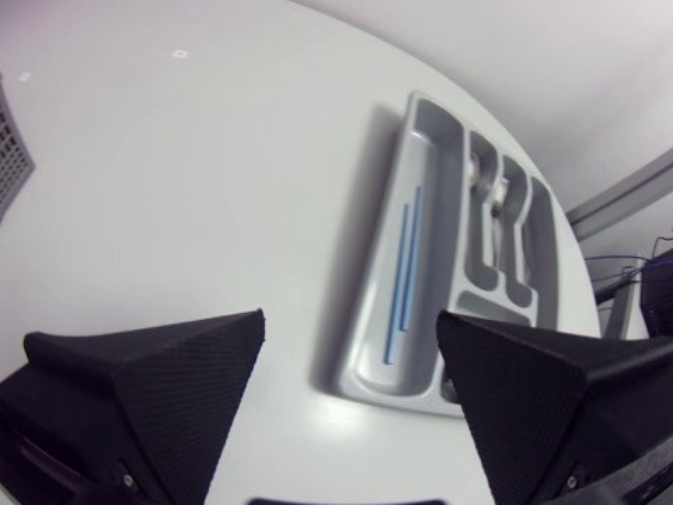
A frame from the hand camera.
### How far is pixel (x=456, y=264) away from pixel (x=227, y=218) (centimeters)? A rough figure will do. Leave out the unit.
21

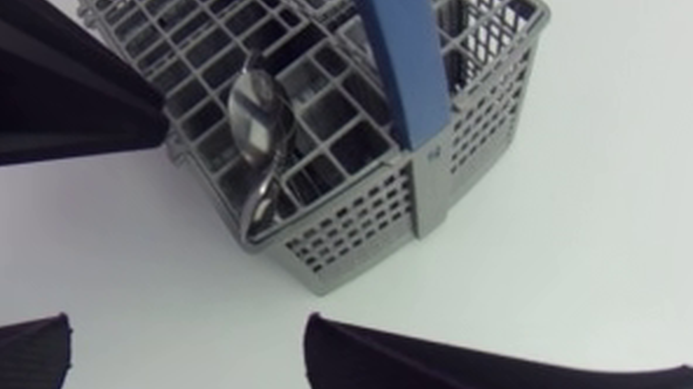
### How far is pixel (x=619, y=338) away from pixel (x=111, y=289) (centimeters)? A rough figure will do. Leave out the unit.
30

